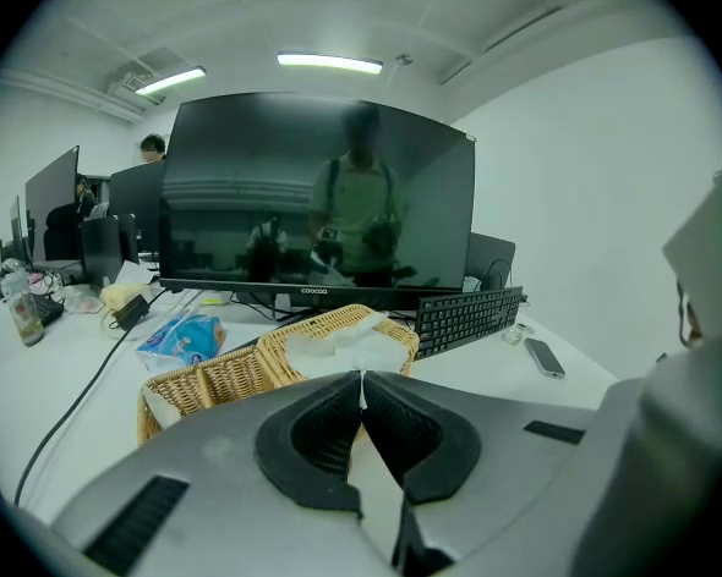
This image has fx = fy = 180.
- Looking at this photo, what's the depth of pixel 269,122? Answer in centimeters.
- about 22.1 cm
- Compute the depth of pixel 383,385 in camera coordinates. Answer in centimeters.
- about 9.1 cm
- How far is pixel 398,149 to pixel 519,330? Answer in centimeters.
- about 61.0 cm
- Pixel 398,149 is how far from the camera? Answer in centimeters.
- about 27.6 cm
- Between pixel 470,300 and pixel 427,316, which is at greater depth?
- pixel 470,300
- What distance separates pixel 274,322 from the camera? Answer in centimeters.
- about 38.9 cm
